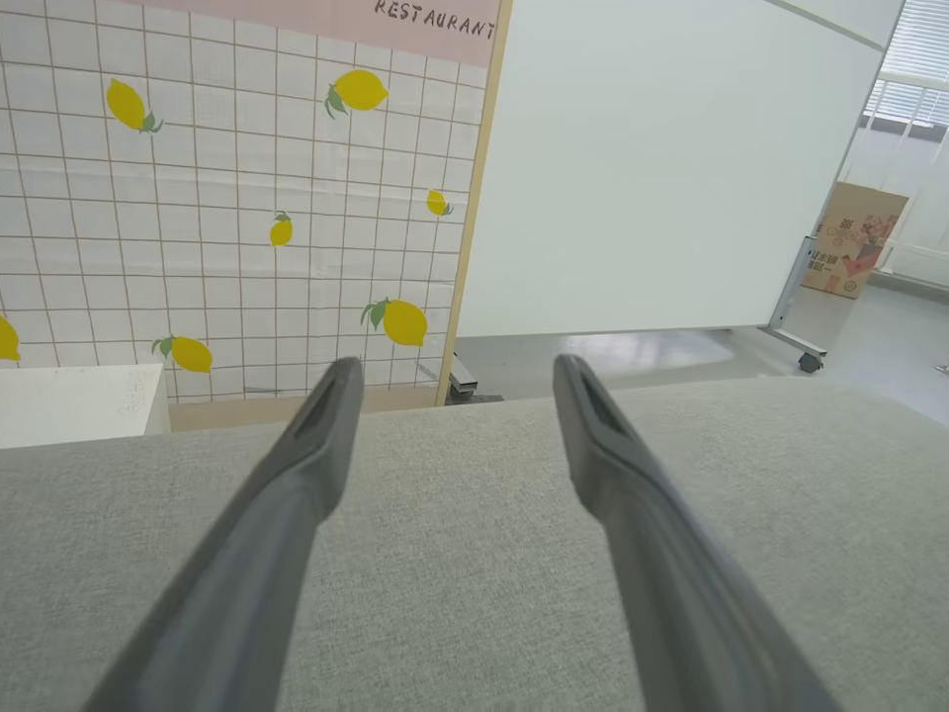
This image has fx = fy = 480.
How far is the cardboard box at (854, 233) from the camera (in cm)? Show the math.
Physical span ≈ 47.9 cm
Edges: (831, 294), (873, 188)
Apparent span = sqrt((873 - 831)^2 + (294 - 188)^2) = 114 px
Depth = focal length * physical span / apparent span = 480 * 47.9 / 114 = 201.7 cm
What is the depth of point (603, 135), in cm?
101.8
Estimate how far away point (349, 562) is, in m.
0.204
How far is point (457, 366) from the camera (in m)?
0.996
